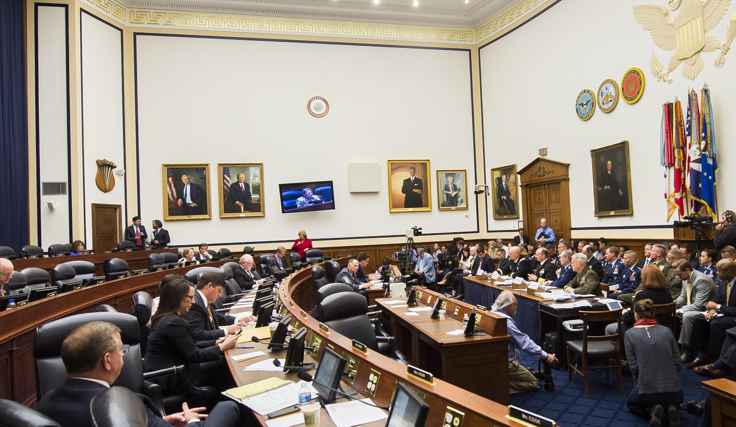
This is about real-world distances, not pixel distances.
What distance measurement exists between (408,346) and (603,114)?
24.3 feet

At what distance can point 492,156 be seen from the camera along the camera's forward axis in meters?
14.6

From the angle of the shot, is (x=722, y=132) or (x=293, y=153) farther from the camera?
(x=293, y=153)

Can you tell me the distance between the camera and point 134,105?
13250mm

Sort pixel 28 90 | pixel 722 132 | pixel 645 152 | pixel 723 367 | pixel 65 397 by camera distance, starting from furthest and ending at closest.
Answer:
pixel 28 90 → pixel 645 152 → pixel 722 132 → pixel 723 367 → pixel 65 397

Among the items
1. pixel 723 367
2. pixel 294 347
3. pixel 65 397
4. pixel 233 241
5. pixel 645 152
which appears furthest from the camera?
pixel 233 241

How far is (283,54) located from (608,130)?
29.4ft

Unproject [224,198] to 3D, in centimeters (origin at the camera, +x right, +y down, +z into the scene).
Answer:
(-385, -40, 1362)

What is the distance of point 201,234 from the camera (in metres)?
13.4

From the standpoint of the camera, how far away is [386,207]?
14600 mm

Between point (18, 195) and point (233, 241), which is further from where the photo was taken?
point (233, 241)

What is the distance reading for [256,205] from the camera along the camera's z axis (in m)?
13.8

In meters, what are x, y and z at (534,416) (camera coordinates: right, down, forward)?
(0.58, 0.71, 1.70)

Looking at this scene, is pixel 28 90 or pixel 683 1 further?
pixel 28 90

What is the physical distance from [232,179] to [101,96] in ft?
11.9

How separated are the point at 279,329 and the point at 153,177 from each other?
10.9 metres

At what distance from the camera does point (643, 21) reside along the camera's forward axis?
921 centimetres

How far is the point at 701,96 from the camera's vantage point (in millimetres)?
7915

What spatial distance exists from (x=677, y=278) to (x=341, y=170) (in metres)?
9.76

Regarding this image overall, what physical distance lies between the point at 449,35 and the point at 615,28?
6.18m

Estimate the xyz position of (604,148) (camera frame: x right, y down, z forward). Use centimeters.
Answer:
(506, -138, 1029)

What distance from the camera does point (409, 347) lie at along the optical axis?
5.86m

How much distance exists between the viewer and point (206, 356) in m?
3.57
